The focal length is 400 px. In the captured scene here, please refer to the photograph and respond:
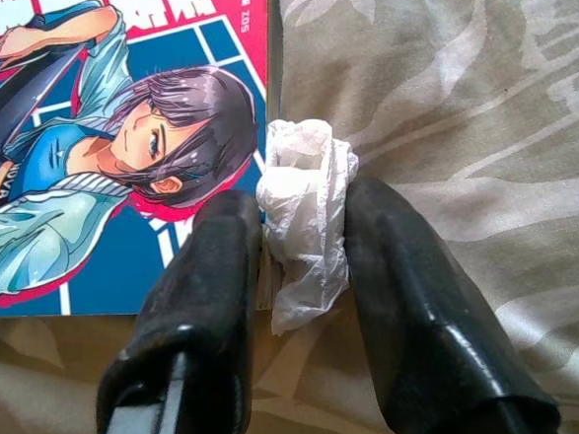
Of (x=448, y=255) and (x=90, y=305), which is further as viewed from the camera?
(x=90, y=305)

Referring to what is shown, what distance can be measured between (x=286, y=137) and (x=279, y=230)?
3.1cm

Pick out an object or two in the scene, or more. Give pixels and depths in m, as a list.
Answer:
- crumpled white tissue [306,207]: 0.104 m
- manga book [109,153]: 0.130 m

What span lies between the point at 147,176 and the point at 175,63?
0.04 m

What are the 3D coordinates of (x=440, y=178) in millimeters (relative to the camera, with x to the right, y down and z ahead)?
(41, -11, 108)

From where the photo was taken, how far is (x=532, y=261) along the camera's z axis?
10.1 cm

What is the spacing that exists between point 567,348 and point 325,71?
0.10m

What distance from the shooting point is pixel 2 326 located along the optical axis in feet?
0.45

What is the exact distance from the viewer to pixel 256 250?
0.304 feet

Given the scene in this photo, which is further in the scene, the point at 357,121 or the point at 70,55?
the point at 70,55

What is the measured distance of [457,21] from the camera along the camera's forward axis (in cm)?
11.6

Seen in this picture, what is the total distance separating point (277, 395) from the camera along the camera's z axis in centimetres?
11.8

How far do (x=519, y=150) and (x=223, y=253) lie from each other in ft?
0.28

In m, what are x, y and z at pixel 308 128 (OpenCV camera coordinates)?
(0.006, -0.026, 0.120)

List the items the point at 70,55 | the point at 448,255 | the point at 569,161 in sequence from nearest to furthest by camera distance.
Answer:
the point at 448,255 → the point at 569,161 → the point at 70,55

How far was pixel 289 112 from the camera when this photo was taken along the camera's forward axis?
117mm

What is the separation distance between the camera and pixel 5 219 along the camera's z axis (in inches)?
5.32

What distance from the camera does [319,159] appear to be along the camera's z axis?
0.11 meters
